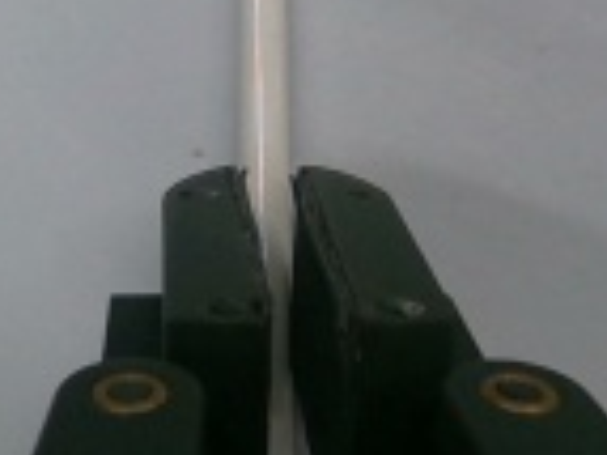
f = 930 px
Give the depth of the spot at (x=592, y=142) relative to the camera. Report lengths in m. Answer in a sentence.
I'd say 0.115 metres.

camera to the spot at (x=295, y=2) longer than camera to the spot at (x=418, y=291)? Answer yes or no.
Yes.

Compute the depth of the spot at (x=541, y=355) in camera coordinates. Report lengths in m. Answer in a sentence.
Its depth is about 0.111 metres.

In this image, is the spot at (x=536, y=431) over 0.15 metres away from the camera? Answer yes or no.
No.

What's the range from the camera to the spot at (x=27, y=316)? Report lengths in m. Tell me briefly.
Looks like 0.118 metres.

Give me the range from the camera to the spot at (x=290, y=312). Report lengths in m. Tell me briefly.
Roughly 0.094 metres.

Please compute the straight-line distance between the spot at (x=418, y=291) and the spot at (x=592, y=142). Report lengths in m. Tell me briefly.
Estimated: 0.048 metres.

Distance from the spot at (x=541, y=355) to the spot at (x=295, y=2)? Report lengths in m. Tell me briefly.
~0.054 metres

